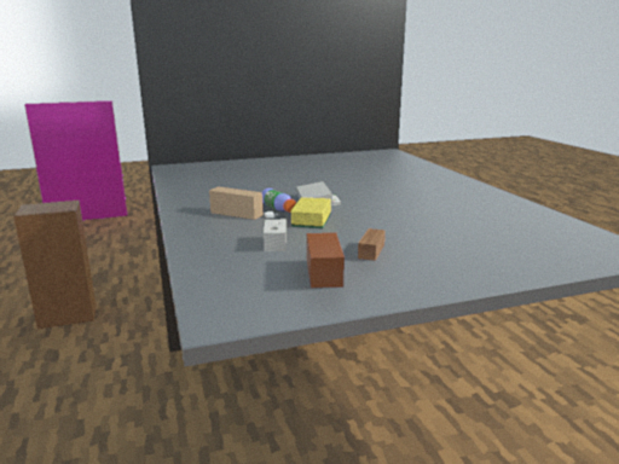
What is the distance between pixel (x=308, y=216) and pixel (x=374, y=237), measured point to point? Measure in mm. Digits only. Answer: 188
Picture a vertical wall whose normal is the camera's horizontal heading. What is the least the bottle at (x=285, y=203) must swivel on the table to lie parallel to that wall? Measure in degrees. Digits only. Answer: 53
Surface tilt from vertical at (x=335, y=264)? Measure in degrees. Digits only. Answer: 2
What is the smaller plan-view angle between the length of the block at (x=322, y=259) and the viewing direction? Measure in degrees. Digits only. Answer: 3
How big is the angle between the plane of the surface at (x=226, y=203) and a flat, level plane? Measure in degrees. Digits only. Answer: 90
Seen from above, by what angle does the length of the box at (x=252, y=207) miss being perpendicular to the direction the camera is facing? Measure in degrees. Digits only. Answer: 26
